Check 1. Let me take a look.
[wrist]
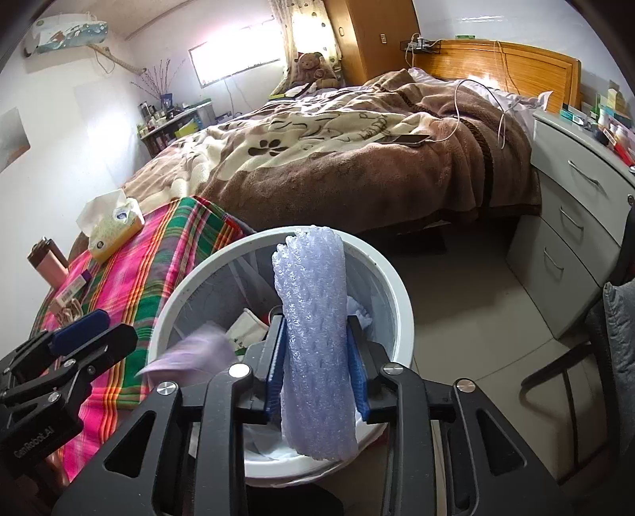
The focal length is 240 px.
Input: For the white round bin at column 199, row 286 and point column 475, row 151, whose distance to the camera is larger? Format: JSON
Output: {"value": "point column 475, row 151"}
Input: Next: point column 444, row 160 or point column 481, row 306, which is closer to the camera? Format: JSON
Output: {"value": "point column 444, row 160"}
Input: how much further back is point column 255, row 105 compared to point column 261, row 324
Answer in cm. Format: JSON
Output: {"value_cm": 195.5}
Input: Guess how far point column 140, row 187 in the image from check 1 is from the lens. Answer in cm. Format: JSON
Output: {"value_cm": 79.5}
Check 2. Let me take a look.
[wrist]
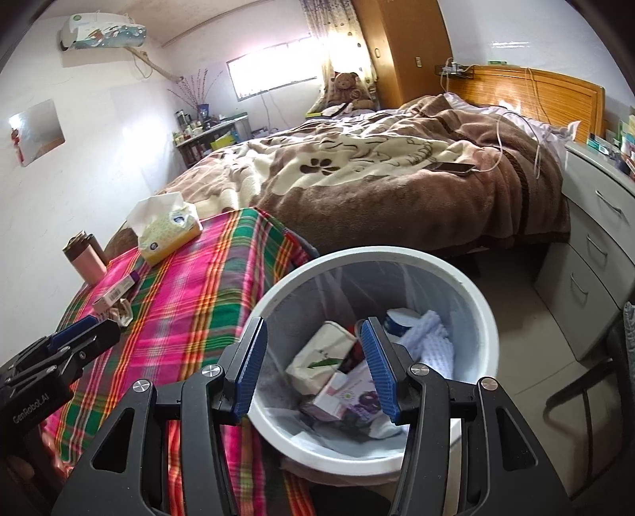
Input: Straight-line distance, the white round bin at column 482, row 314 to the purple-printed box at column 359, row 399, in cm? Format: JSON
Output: {"value_cm": 14.1}
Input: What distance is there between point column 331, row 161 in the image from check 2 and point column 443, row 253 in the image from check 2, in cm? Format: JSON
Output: {"value_cm": 45.8}
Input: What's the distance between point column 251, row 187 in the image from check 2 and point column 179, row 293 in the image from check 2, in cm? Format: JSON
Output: {"value_cm": 47.8}
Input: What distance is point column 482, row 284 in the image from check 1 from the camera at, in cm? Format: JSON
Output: {"value_cm": 69.6}
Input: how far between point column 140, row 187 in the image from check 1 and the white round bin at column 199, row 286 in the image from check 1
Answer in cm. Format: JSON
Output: {"value_cm": 85.8}
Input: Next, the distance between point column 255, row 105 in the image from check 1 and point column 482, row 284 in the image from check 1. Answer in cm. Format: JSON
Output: {"value_cm": 262.4}
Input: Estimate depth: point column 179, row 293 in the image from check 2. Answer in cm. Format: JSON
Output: {"value_cm": 32.6}
